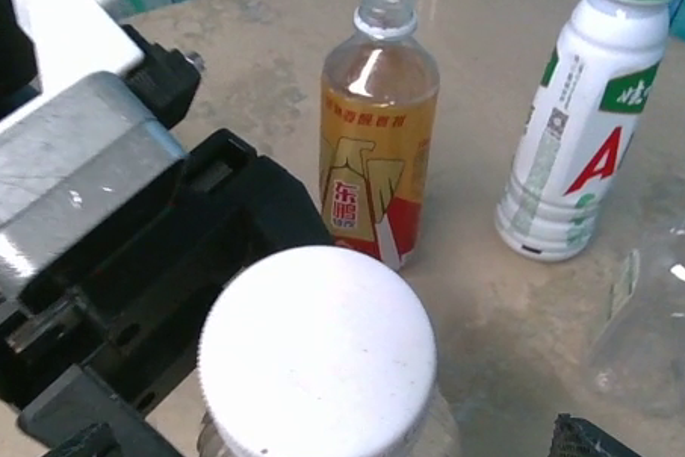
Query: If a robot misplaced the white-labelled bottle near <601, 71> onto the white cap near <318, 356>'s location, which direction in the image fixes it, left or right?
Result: right
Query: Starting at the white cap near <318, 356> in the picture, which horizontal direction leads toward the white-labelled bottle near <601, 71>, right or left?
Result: right
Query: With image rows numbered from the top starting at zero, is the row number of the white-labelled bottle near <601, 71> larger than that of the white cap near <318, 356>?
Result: no
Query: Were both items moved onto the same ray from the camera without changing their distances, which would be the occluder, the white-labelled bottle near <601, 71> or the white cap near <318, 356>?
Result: the white cap
